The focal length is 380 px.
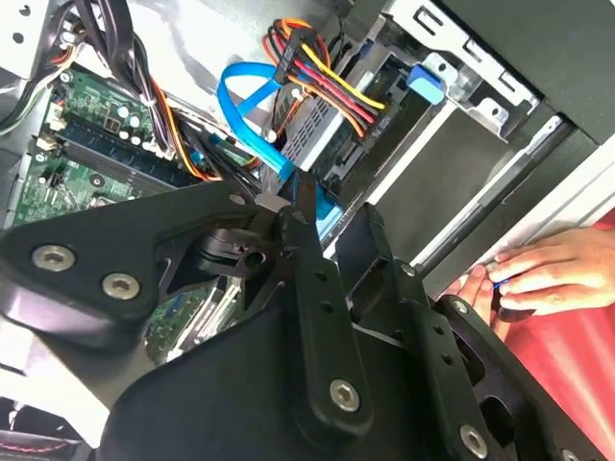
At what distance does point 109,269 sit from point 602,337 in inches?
23.91

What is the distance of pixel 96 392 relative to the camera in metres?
0.06

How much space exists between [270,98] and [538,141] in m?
0.20

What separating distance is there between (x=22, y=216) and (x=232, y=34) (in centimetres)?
24.3

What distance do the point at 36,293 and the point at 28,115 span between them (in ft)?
0.99

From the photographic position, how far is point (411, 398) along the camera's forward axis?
8.0 centimetres

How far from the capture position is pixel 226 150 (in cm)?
27.7

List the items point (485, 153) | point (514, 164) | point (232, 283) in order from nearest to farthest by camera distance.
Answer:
point (514, 164), point (485, 153), point (232, 283)

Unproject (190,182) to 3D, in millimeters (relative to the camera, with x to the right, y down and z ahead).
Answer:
(-97, -37, 319)

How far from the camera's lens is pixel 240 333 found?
0.08 meters

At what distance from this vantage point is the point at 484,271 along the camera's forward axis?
1.485 ft

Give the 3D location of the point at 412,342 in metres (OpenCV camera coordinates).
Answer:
(0.026, 0.028, 0.091)

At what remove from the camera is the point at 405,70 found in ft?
0.55

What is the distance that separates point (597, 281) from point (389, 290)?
388 millimetres

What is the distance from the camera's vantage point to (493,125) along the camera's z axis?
0.18 metres

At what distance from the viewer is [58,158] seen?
11.66 inches

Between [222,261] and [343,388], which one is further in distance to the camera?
[222,261]

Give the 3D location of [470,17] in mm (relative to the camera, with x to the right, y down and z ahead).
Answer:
(60, -76, 137)

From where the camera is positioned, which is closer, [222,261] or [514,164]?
[222,261]

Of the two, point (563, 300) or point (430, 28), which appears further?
point (563, 300)

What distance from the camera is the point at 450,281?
21.3 cm

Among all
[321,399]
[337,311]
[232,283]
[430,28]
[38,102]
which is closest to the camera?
[321,399]

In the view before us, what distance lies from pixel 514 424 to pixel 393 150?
0.13 metres
